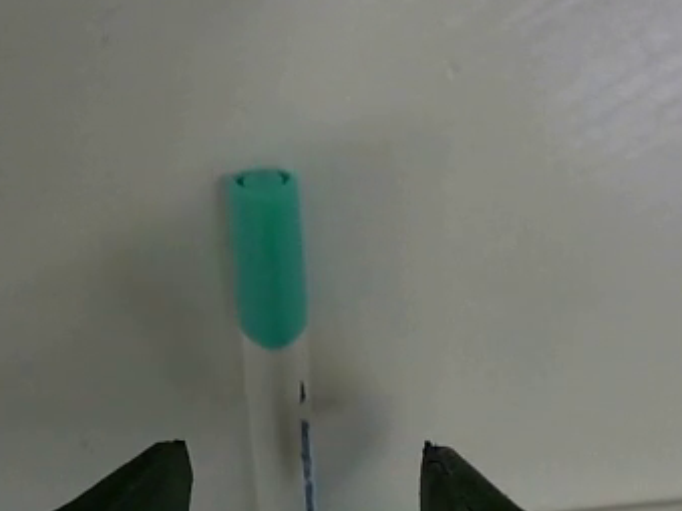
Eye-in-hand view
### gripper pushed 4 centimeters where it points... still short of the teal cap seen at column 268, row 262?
nope

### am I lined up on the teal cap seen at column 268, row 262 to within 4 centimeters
yep

